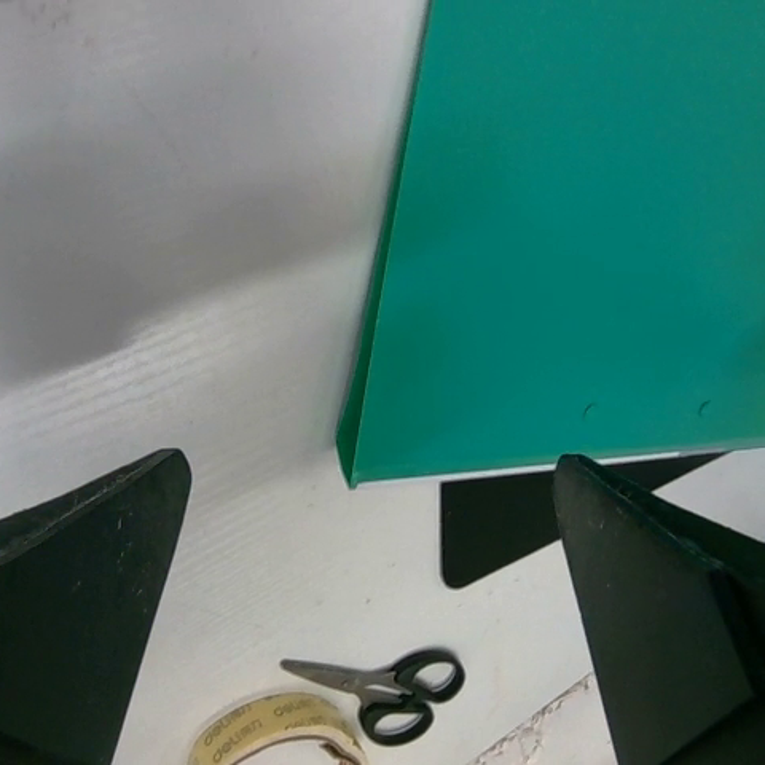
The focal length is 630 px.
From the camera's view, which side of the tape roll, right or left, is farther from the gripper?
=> left
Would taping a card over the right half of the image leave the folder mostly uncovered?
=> no
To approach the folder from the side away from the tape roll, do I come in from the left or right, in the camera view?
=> right
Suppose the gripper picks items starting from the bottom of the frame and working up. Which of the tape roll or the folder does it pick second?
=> the folder
